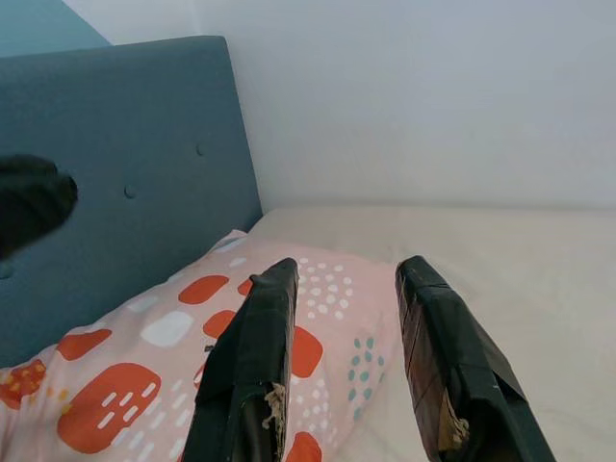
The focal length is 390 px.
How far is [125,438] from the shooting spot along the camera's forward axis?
1.164ft

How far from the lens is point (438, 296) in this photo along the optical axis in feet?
0.263

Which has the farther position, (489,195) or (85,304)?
(489,195)

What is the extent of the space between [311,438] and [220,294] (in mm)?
209

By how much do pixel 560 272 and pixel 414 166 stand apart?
0.369 meters

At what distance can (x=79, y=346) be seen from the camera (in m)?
0.428

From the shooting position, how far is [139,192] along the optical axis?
62.1 centimetres

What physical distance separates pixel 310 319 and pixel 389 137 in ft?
1.777

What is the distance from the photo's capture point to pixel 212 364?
2.64 inches

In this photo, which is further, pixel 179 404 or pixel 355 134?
pixel 355 134

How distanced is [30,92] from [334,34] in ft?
1.930

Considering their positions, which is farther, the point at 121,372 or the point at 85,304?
the point at 85,304

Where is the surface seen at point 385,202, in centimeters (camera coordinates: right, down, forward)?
(18.8, -6.1, 95.9)

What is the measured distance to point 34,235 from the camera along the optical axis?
0.151 metres

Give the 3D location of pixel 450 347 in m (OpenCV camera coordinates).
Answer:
(0.025, 0.021, 0.069)

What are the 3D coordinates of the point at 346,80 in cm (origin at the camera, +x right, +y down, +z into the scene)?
(8.1, -32.5, 85.8)

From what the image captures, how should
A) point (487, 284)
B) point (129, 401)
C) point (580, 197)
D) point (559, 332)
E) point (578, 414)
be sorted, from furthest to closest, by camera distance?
1. point (580, 197)
2. point (487, 284)
3. point (559, 332)
4. point (578, 414)
5. point (129, 401)

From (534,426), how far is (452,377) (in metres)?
0.013

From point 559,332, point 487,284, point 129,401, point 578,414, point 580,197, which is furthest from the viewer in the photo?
point 580,197

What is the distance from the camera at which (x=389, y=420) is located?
48.6 centimetres

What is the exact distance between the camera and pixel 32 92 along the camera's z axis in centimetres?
45.8

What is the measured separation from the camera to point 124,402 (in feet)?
1.240

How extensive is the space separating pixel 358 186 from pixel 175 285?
0.545m
